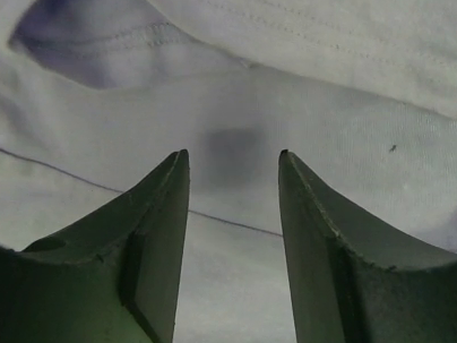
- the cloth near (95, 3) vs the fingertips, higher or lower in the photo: higher
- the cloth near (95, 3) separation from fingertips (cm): 7.2
